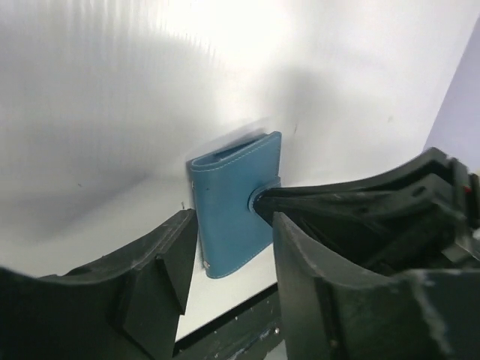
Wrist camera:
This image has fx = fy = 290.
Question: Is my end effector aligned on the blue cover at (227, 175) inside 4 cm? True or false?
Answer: true

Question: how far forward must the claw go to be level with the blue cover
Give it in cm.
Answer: approximately 4.8 cm

